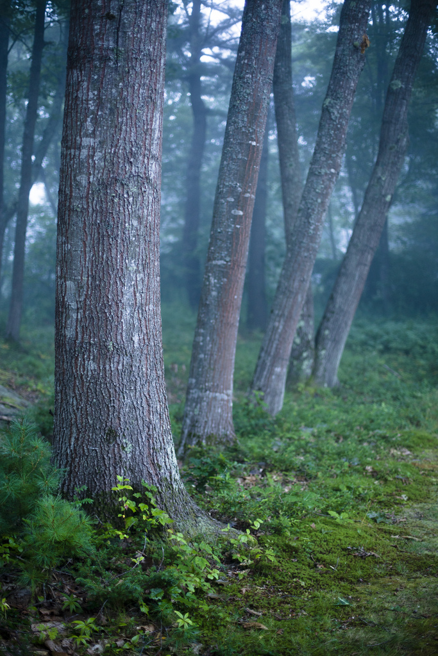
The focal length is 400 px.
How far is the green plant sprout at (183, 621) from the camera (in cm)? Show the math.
Endpoints: (175, 610), (186, 629)
Actual size ≈ 12.5 cm
Size in pixels = sqrt((186 - 175)^2 + (629 - 610)^2) = 22 px
Depth = focal length * actual size / size in pixels = 400 * 12.5 / 22 = 227.3 cm
